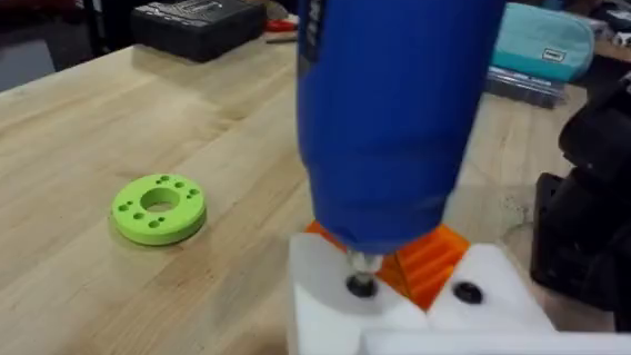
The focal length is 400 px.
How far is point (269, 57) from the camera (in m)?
0.769
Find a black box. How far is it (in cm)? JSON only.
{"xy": [198, 27], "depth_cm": 69.4}
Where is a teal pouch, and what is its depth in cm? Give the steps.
Pixel: (546, 38)
Edges: (537, 76), (555, 11)
Size in the image = sqrt((555 - 537)^2 + (76 - 11)^2) = 67 px
Real size ≈ 10.9 cm
Distance from the camera = focal length * real size / size in the image = 400 * 10.9 / 67 = 65.1 cm
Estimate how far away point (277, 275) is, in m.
0.363
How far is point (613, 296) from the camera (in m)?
0.360
